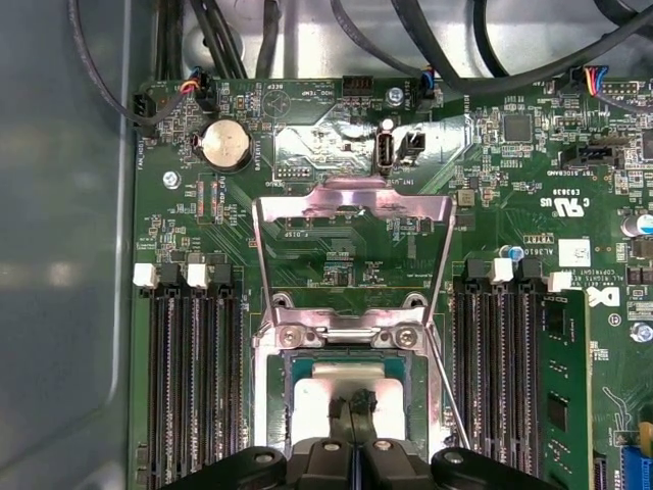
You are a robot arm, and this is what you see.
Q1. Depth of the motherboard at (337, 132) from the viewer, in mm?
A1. 172 millimetres

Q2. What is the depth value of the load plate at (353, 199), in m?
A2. 0.118 metres

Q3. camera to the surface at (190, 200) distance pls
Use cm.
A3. 17.2 centimetres

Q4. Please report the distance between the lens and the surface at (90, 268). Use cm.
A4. 14.5 centimetres

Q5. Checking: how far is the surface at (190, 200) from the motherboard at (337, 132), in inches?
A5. 2.7 inches

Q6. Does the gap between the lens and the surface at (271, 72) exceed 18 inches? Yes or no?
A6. no

